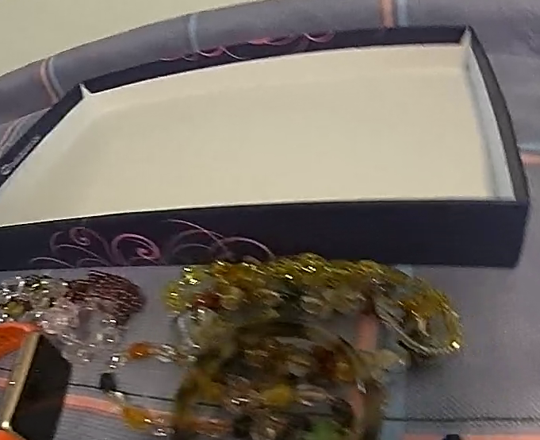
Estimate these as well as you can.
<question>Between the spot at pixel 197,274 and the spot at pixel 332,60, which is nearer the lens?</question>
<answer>The spot at pixel 197,274</answer>
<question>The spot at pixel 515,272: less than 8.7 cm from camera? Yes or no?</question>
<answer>No</answer>
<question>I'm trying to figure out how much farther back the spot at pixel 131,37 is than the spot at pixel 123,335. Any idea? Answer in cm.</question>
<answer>Approximately 24.1 cm</answer>
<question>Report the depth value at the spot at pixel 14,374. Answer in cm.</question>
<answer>Approximately 14.9 cm</answer>
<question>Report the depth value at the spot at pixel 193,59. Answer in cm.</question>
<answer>Approximately 34.3 cm</answer>
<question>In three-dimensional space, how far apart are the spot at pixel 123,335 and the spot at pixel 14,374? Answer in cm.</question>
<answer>Approximately 4.8 cm</answer>
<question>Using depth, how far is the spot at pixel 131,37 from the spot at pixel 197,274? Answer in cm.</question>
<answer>Approximately 31.8 cm</answer>
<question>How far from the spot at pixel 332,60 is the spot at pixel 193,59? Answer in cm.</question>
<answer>Approximately 10.1 cm</answer>
